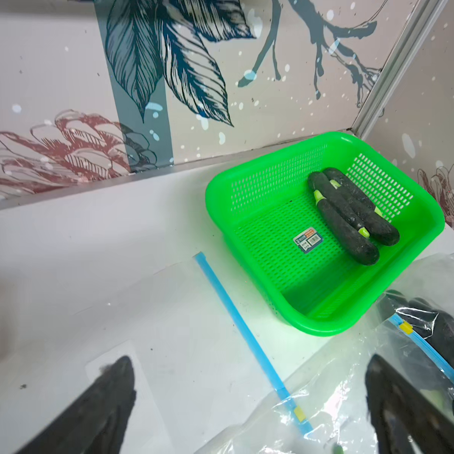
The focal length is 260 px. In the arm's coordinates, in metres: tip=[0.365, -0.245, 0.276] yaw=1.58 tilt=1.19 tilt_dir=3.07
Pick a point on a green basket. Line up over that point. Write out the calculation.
Green basket: pixel (319, 290)
Spot straight below the gripper: (202, 426)
Error right in the image ≈ 0.169 m
Error up in the image ≈ 0.167 m
Image right, in the arm's axes = (cos(yaw), sin(yaw)) = (cos(1.58), sin(1.58)) = (-0.009, 1.000)
Image up, in the arm's axes = (-sin(yaw), cos(yaw)) = (-1.000, -0.009)
Move = error right × image right + error up × image up = 0.169 × (-0.009, 1.000) + 0.167 × (-1.000, -0.009) = (-0.169, 0.167) m
Target = tip + move = (0.365, -0.245) + (-0.169, 0.167) = (0.196, -0.078) m
Length of the move = √((-0.169)² + 0.167²) = 0.238 m
Already lined up (within 0.02 m)? 0.238 ≥ 0.02, so no
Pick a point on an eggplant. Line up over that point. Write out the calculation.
Eggplant: pixel (364, 252)
Spot straight below the gripper: (202, 426)
Error right in the image ≈ 0.245 m
Error up in the image ≈ 0.222 m
Image right, in the arm's axes = (cos(yaw), sin(yaw)) = (cos(1.58), sin(1.58)) = (-0.009, 1.000)
Image up, in the arm's axes = (-sin(yaw), cos(yaw)) = (-1.000, -0.009)
Move = error right × image right + error up × image up = 0.245 × (-0.009, 1.000) + 0.222 × (-1.000, -0.009) = (-0.224, 0.243) m
Target = tip + move = (0.365, -0.245) + (-0.224, 0.243) = (0.141, -0.002) m
Length of the move = √((-0.224)² + 0.243²) = 0.330 m
Already lined up (within 0.02 m)? 0.330 ≥ 0.02, so no
